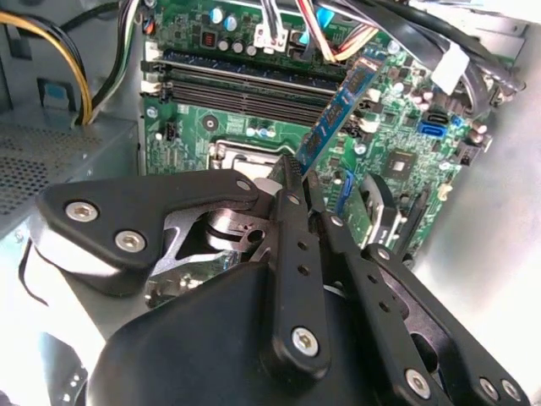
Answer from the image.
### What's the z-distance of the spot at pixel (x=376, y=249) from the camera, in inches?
4.8 in

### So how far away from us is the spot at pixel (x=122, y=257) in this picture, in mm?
69 mm

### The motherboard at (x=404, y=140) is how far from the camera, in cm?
24.7 cm

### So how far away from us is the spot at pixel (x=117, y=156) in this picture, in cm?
23.7 cm

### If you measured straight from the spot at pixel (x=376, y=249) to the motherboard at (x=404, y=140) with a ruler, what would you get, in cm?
15.2 cm

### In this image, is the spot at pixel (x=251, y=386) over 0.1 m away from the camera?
no

